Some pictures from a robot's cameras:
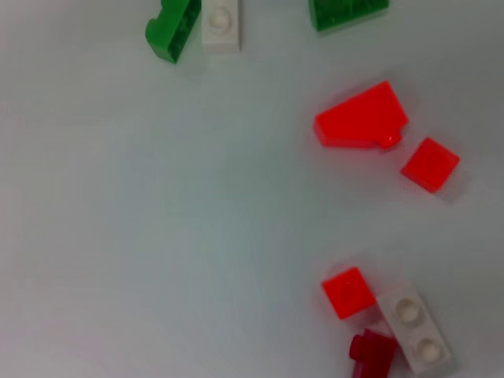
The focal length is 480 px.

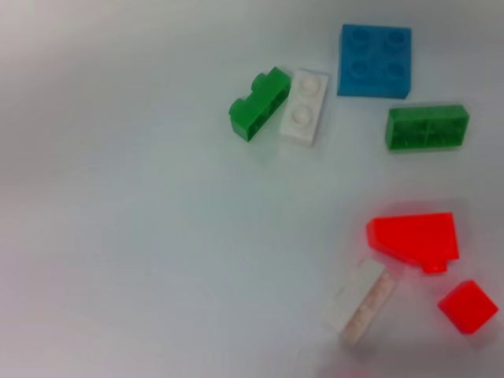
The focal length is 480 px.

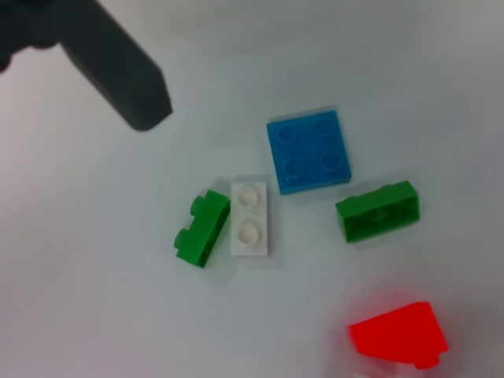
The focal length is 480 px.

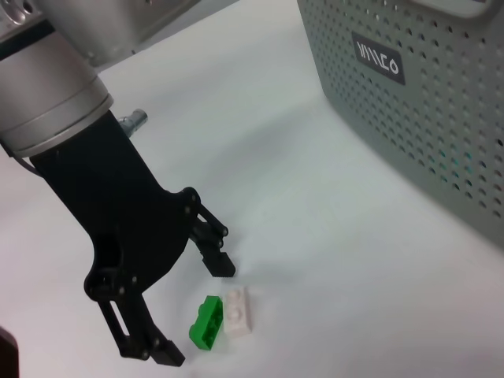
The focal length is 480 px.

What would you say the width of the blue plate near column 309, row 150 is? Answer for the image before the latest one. I'd estimate 3.1 centimetres.
